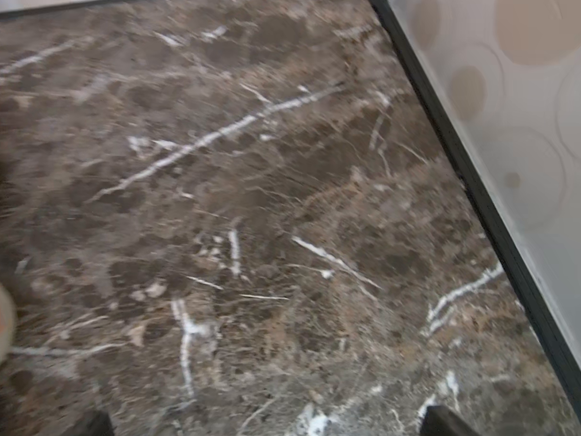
Taking depth into account, the point at 278,204 and the point at 402,166 are 13.2 cm apart.
As far as I can tell, the point at 278,204 is 29.8 cm from the camera.
The point at 100,254 lies at roughly 25.7 cm from the camera.
The point at 313,64 sits 36.7 cm from the camera.
Between the point at 100,254 and the point at 313,64, the distance is 28.3 cm.
The point at 160,305 lies at a distance from the point at 317,389 of about 13.9 cm.
Looking through the camera, the point at 317,389 is about 24.3 cm away.
